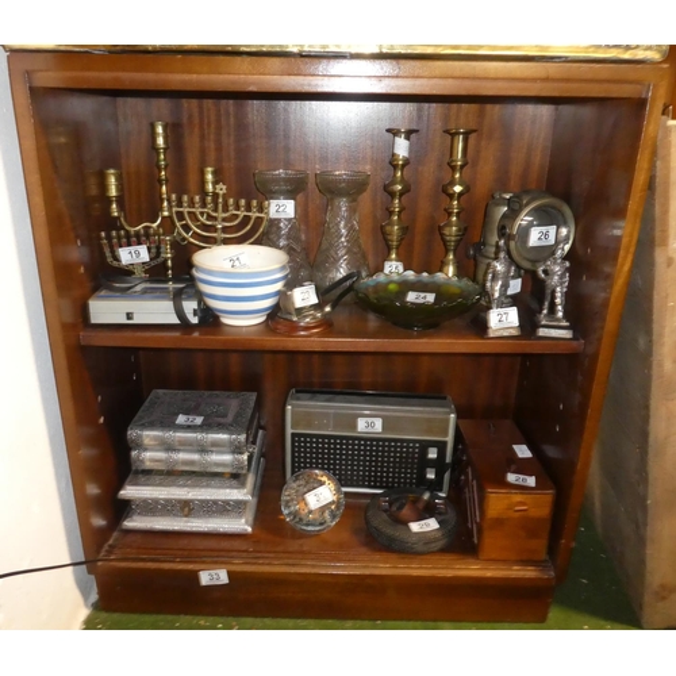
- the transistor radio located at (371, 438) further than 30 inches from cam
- Yes
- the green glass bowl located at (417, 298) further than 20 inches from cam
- Yes
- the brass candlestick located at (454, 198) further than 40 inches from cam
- Yes
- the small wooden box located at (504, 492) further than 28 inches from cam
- Yes
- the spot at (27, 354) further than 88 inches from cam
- No
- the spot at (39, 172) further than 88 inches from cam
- No
